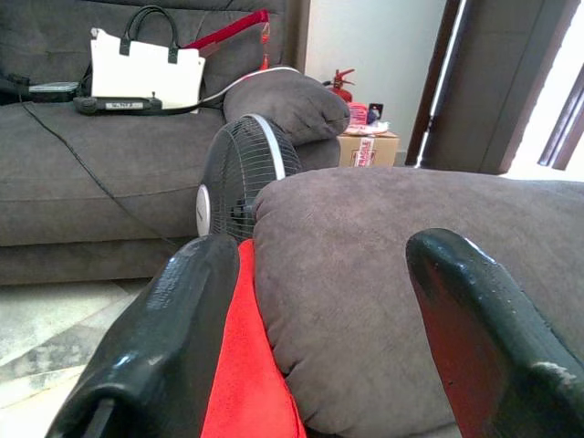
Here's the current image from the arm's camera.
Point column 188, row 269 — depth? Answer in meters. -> Around 0.075 meters.
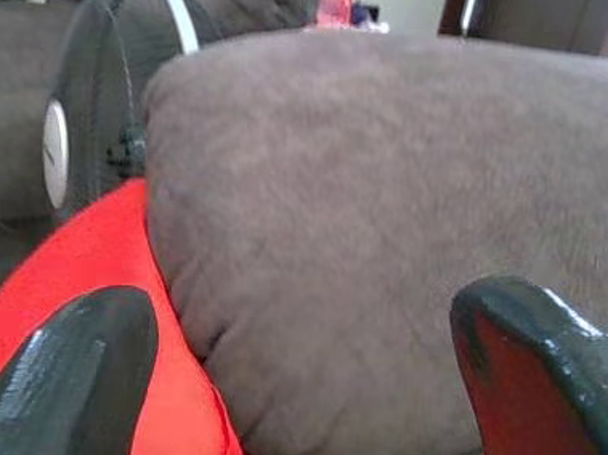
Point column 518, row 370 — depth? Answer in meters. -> Around 0.083 meters.
